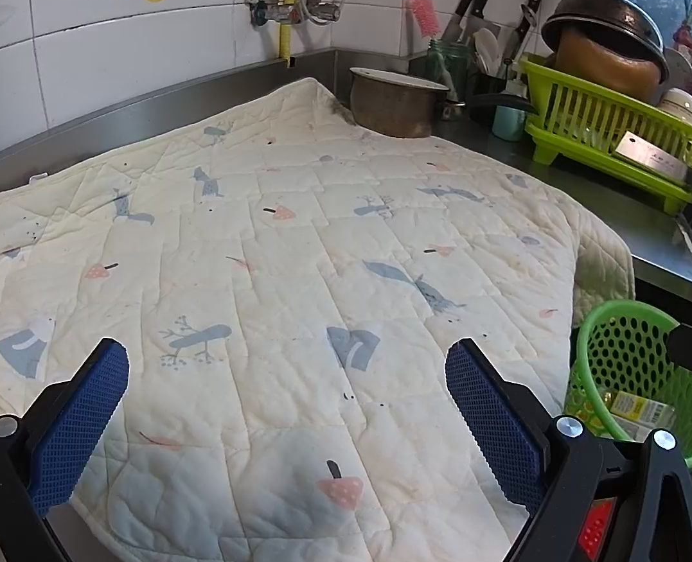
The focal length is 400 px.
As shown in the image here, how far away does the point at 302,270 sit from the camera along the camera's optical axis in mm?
359

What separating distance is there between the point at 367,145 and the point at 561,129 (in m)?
0.364

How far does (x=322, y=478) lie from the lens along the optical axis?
0.702 ft

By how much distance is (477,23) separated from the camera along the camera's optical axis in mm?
780

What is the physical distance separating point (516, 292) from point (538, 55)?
2.391 ft

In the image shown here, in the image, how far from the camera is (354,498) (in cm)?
20.6

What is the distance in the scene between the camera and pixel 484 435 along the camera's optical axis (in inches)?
3.63

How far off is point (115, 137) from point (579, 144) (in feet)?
2.393

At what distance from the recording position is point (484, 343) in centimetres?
30.8

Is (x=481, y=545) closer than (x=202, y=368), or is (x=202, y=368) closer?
(x=481, y=545)

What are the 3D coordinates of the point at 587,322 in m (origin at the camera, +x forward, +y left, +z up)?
(0.431, -0.305, -0.060)

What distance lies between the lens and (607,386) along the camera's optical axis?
1.756 feet

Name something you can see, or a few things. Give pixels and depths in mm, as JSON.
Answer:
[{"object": "cream quilted mat", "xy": [257, 279], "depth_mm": 343}, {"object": "metal pot", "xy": [393, 99], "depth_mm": 605}, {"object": "green dish rack", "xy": [605, 124], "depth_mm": 547}]

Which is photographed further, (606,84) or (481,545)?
(606,84)

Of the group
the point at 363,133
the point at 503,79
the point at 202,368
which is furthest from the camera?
the point at 503,79

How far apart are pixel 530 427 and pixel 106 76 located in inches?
19.53

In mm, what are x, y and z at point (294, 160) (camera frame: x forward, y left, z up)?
(541, 71, 171)

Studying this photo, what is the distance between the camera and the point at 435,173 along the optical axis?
0.548 m
